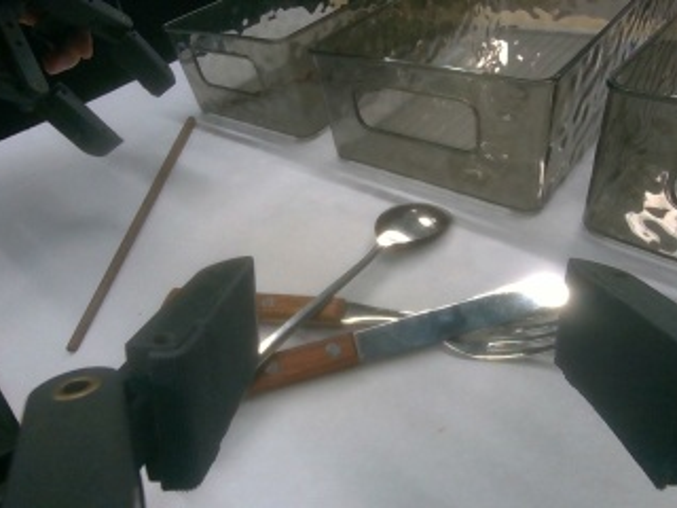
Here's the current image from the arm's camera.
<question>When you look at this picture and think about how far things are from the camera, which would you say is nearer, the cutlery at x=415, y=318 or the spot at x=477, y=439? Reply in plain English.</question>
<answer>Looking at the cutlery at x=415, y=318 and the spot at x=477, y=439, what sits nearer the lens is the spot at x=477, y=439.</answer>
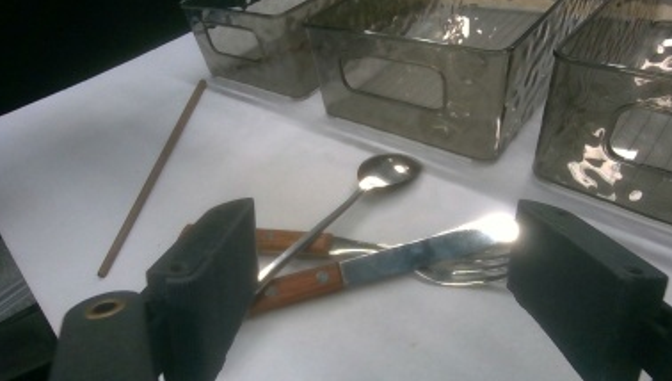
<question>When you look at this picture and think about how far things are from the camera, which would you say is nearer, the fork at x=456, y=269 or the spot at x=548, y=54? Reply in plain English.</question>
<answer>Looking at the fork at x=456, y=269 and the spot at x=548, y=54, what sits nearer the lens is the fork at x=456, y=269.</answer>
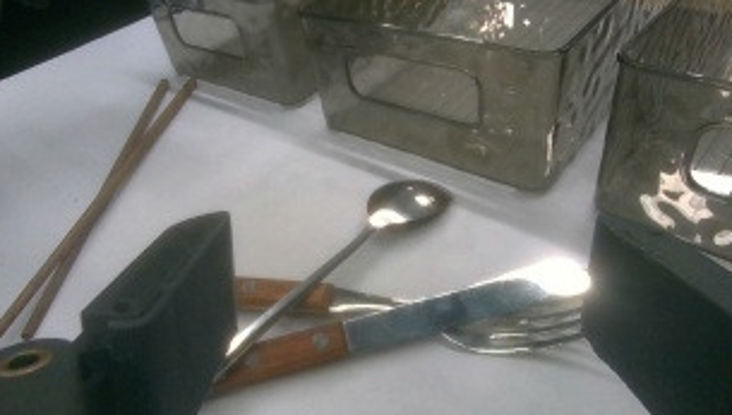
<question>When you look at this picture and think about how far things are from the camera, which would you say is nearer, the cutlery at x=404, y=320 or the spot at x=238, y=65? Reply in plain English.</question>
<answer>Looking at the cutlery at x=404, y=320 and the spot at x=238, y=65, what sits nearer the lens is the cutlery at x=404, y=320.</answer>
